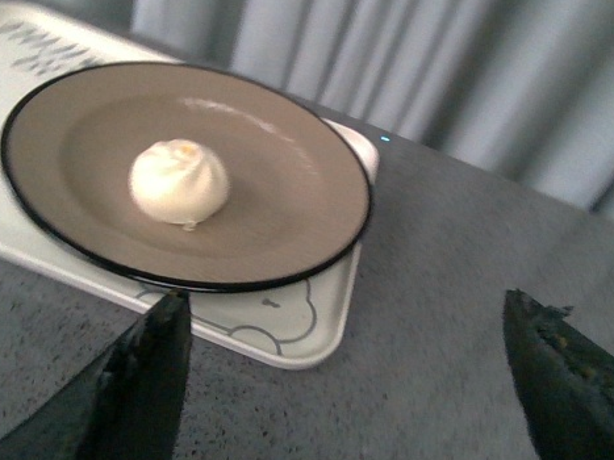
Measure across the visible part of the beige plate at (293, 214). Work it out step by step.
Real size ≈ 22.0 cm
Opposite edges: (1, 138), (368, 214)
Size in the image = √((368 − 1)² + (214 − 138)²) = 375 px
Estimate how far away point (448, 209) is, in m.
0.488
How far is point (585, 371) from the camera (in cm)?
7.5
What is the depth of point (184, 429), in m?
0.248
